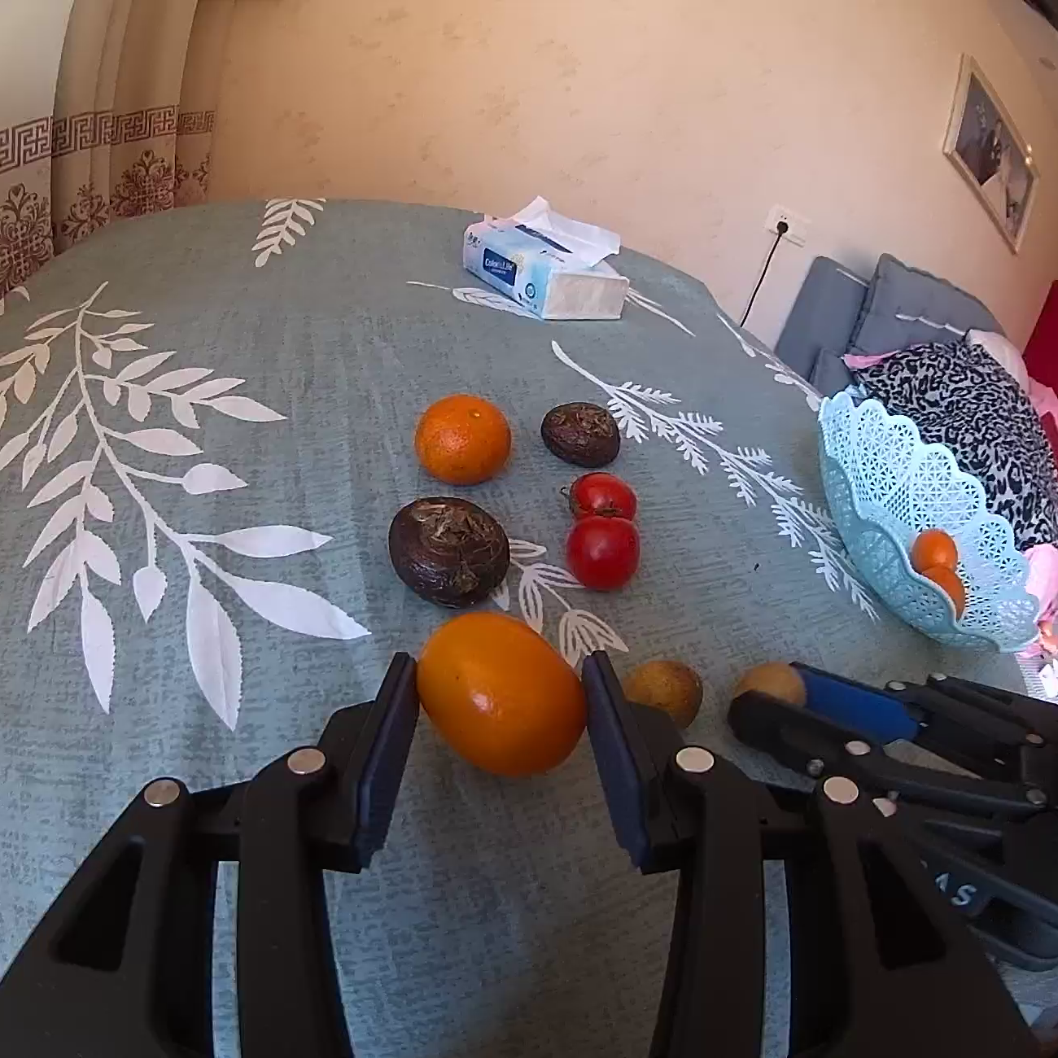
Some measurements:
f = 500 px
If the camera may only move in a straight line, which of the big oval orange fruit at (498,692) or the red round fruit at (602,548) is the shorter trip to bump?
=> the big oval orange fruit
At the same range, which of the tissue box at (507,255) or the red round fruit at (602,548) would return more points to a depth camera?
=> the tissue box
